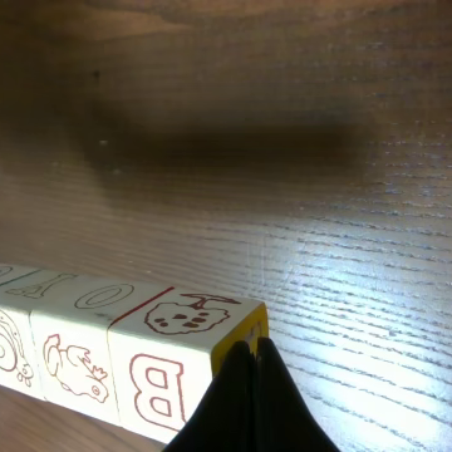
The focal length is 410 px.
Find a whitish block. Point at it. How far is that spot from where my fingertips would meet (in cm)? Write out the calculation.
Where the fingertips would meet: at (240, 374), depth ≈ 9.5 cm
Whitish block: at (171, 340), depth ≈ 9.6 cm
Ahead = object depth − fingertip depth = 9.6 − 9.5 = 0.1 cm
Right of the fingertips ≈ -1.6 cm
Down from the fingertips ≈ -0.7 cm
Distance = √(ahead² + right² + down²) = √(0.1² + (-1.6)² + (-0.7)²) = 1.7 cm
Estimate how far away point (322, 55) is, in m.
0.156
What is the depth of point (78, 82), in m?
0.216
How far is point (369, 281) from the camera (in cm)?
16.9
